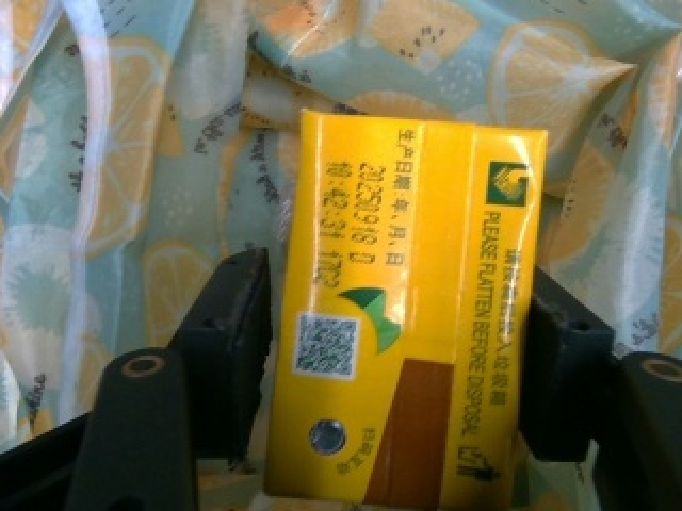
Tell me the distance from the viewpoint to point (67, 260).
approximately 13.6 cm
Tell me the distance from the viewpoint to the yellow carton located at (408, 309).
approximately 6.4 cm
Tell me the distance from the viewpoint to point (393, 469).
approximately 6.5 cm
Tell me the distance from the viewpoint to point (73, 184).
approximately 13.9 cm
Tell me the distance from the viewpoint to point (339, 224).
approximately 6.3 cm
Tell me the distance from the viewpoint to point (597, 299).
approximately 12.3 cm
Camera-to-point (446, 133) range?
approximately 7.4 cm
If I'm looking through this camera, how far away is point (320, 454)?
approximately 6.5 cm
